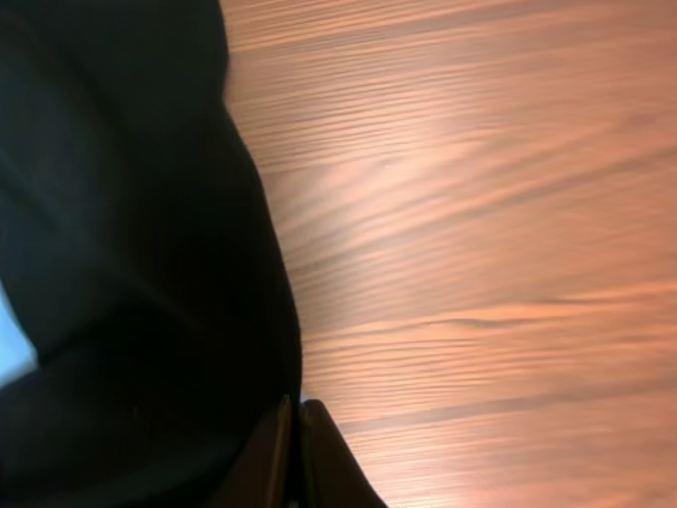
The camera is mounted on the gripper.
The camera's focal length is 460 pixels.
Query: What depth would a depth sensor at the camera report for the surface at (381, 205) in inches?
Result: It's 13.3 inches away.
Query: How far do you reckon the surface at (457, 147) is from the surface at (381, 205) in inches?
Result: Estimated: 2.7 inches.
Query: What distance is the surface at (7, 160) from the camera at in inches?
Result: Its depth is about 11.8 inches.
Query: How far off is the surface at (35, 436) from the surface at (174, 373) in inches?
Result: I get 4.4 inches.
